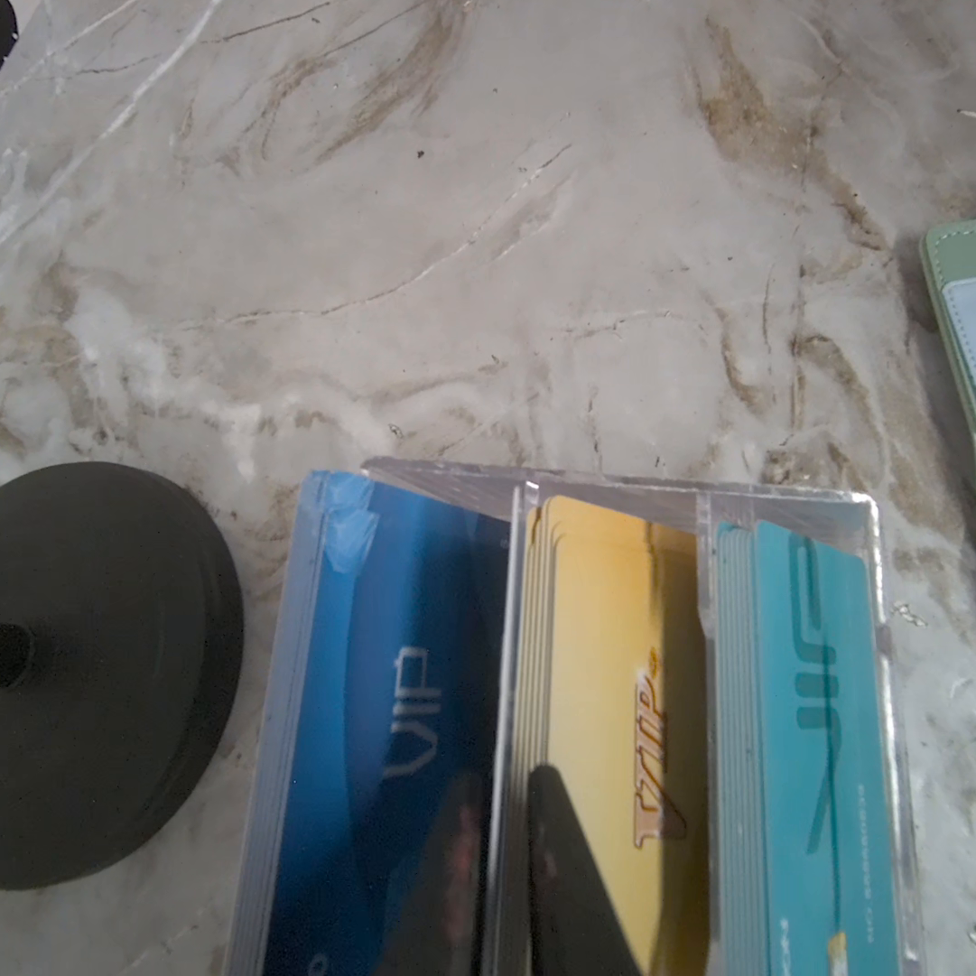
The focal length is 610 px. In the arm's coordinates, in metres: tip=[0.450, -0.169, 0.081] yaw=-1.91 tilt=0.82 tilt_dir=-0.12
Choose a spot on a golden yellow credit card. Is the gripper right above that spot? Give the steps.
Golden yellow credit card: pixel (625, 733)
Spot straight below the gripper: (554, 766)
Error right in the image ~ 0.020 m
Error up in the image ~ 0.010 m
Image right, in the arm's axes = (cos(yaw), sin(yaw)) = (cos(-1.91), sin(-1.91)) = (-0.333, -0.943)
Image up, in the arm's axes = (-sin(yaw), cos(yaw)) = (0.943, -0.333)
Move = error right * image right + error up * image up = 0.020 * (-0.333, -0.943) + 0.010 * (0.943, -0.333) = (0.003, -0.022) m
Goal = tip + move = (0.450, -0.169) + (0.003, -0.022) = (0.453, -0.191) m
Distance to move = sqrt(0.003**2 + (-0.022)**2) = 0.022 m
Lined up (within 0.02 m)? 0.022 >= 0.02, so no
